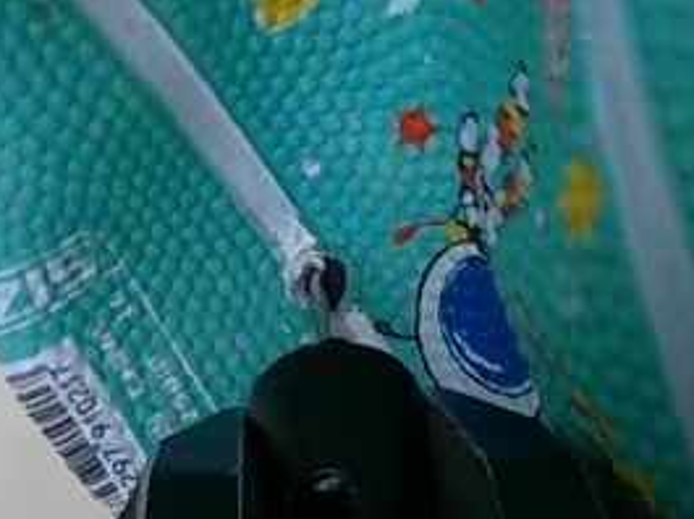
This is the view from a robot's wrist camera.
Which is closer to the camera if you compare point 577,373 and point 315,310?
Answer: That would be point 577,373.
Using depth, how far is point 239,276 from point 315,310? Round it.
Answer: Somewhere around 1 cm.
Tell me how far it is between point 383,460 and point 577,373. Round it.
Answer: About 2 cm.
Which is closer to the camera if you compare point 383,460 and point 263,315?
Answer: Point 383,460, by the look of it.
